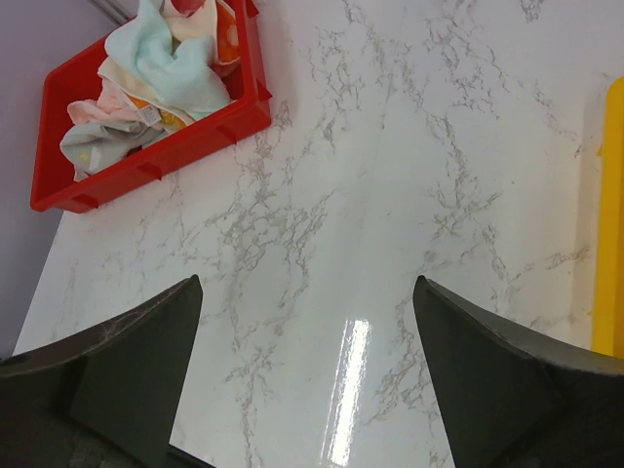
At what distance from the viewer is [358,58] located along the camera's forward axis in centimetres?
51.3

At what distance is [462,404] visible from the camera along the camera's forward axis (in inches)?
4.07

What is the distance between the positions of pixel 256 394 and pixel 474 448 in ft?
1.260

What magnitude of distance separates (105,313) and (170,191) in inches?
8.45

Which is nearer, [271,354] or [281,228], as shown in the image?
[271,354]

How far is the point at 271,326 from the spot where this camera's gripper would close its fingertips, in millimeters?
324

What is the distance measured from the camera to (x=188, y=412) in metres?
0.474

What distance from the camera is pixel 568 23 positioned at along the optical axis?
406mm

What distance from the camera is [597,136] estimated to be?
364 mm

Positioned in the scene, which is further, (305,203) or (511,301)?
(305,203)

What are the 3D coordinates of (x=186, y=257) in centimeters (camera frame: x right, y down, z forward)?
(-17.7, 3.3, 54.5)

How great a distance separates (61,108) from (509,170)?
757 mm

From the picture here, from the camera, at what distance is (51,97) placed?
0.697m

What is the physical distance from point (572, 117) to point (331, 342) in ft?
1.117

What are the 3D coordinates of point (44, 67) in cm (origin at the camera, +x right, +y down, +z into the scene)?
(-50.1, -31.5, 71.0)

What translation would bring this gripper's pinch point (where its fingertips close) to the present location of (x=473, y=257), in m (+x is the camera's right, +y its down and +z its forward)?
(0.166, 0.002, 0.233)

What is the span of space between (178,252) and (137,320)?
1.561 feet

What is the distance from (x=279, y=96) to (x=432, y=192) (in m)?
0.274

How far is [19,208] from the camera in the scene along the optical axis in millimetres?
695

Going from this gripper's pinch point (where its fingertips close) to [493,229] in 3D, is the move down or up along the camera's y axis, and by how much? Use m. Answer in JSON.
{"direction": "up", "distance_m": 0.026}

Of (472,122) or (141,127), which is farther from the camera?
(141,127)

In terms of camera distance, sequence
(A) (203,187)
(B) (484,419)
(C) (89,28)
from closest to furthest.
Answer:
(B) (484,419) < (A) (203,187) < (C) (89,28)

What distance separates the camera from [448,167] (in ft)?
1.374

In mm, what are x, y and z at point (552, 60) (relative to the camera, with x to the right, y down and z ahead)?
(258, -186, 402)

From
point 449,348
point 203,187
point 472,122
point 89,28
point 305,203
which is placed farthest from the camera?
point 89,28

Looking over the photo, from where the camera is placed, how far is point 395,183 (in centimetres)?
44.0

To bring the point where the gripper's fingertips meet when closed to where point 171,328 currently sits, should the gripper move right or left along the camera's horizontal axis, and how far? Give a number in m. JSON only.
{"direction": "left", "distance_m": 0.042}
